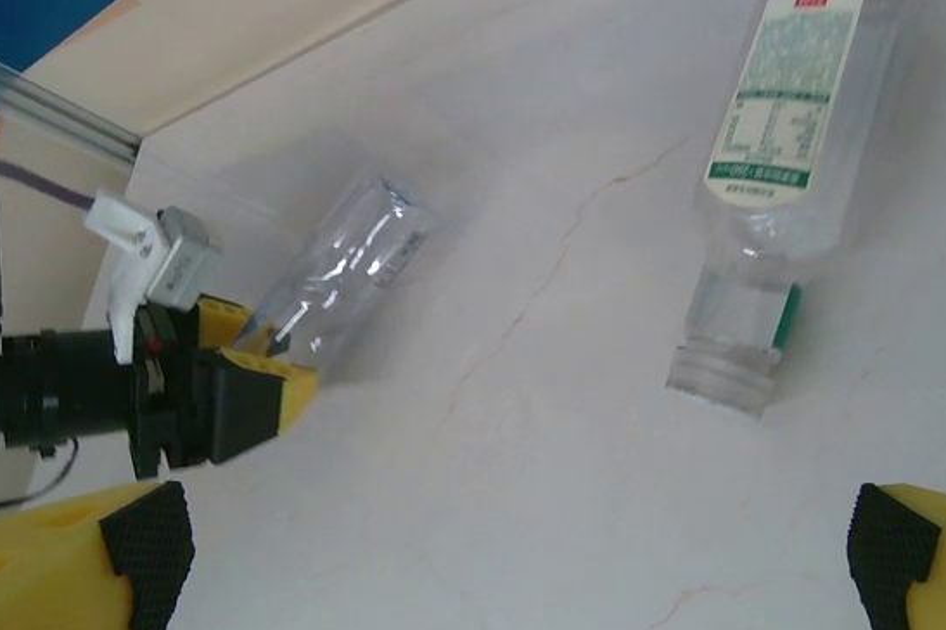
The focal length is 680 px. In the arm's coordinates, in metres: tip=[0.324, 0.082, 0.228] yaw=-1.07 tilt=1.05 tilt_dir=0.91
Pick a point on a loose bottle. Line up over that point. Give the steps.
Loose bottle: at (775, 191)
Spot straight below the gripper: (841, 575)
Error right in the image ≈ 0.014 m, after correcting for the viewing angle (in raw pixels, the point is left of the landing spot)
Error up in the image ≈ 0.132 m
Image right, in the arm's axes = (cos(yaw), sin(yaw)) = (cos(-1.07), sin(-1.07)) = (0.480, -0.877)
Image up, in the arm's axes = (-sin(yaw), cos(yaw)) = (0.877, 0.480)
Move = error right * image right + error up * image up = 0.014 * (0.480, -0.877) + 0.132 * (0.877, 0.480) = (0.122, 0.051) m
New position = tip + move = (0.324, 0.082) + (0.122, 0.051) = (0.446, 0.133) m
Distance to move = sqrt(0.122^2 + 0.051^2) = 0.132 m
Lined up to begin with (within 0.02 m)? 0.132 >= 0.02, so no
